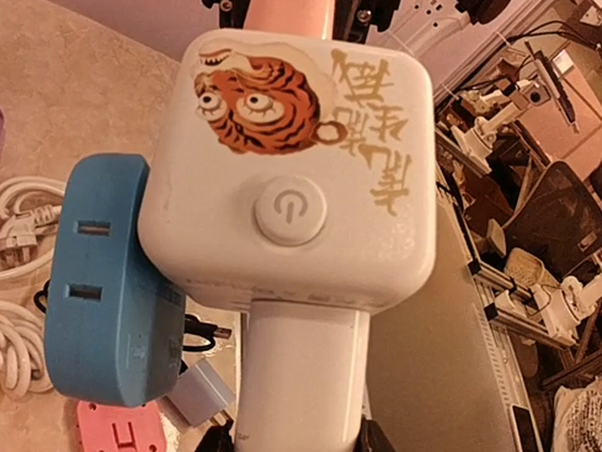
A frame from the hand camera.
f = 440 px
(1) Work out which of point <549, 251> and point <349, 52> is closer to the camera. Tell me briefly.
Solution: Comparing point <549, 251> and point <349, 52>, the smaller distance from the camera belongs to point <349, 52>.
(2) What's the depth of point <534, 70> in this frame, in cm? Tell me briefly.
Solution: The camera is separated from point <534, 70> by 79.6 centimeters.
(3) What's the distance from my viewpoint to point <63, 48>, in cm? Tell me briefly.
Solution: The camera sees point <63, 48> at a depth of 49.1 centimeters.
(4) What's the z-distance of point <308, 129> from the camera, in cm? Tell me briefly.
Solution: Point <308, 129> sits 8.2 centimeters from the camera.
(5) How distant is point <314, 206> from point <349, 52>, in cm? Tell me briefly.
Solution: The actual distance between point <349, 52> and point <314, 206> is close to 3.6 centimeters.
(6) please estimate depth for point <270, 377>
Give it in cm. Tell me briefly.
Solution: The range from the camera to point <270, 377> is 8.6 centimeters.
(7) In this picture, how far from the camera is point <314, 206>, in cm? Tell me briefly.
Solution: From the lens, point <314, 206> is about 7.6 centimeters away.
